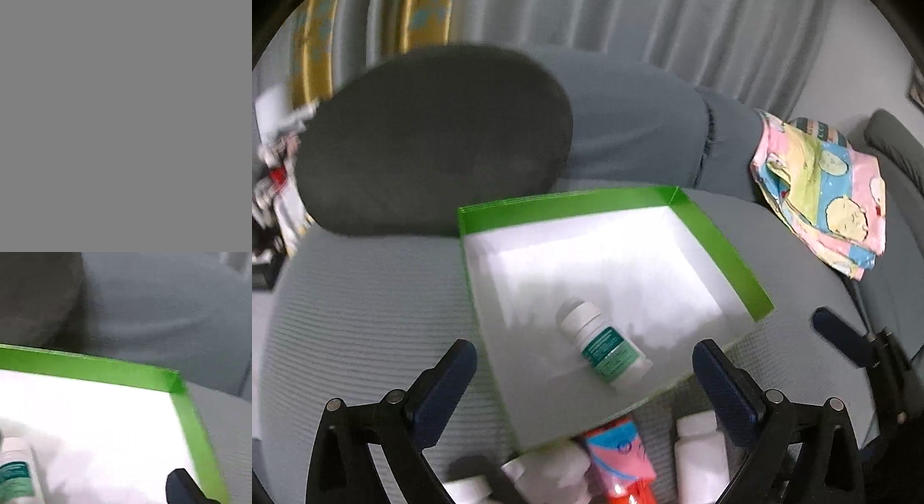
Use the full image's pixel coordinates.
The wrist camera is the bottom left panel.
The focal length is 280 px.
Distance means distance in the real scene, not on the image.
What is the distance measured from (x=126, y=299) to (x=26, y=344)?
236 millimetres

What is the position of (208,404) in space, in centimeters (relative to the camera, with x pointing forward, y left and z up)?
(45.3, -14.2, -4.2)

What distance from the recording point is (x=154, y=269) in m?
0.502

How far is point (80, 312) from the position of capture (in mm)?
496

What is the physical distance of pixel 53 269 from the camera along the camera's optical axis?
36.0 cm

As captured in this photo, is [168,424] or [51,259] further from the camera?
[51,259]

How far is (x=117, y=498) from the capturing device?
0.851 feet

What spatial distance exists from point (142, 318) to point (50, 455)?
1.062 feet

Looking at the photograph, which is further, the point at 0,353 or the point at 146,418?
the point at 146,418

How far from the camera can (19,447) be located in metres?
0.238

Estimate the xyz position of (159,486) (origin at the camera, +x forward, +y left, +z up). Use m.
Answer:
(0.285, -0.040, -0.117)

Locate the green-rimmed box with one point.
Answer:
(203,428)

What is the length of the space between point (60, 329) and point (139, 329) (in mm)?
209

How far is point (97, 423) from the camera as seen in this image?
326mm

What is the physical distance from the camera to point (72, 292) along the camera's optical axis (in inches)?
13.59

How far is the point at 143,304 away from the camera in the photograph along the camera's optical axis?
1.647ft

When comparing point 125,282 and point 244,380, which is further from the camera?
point 244,380

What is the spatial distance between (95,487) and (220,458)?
0.183 m
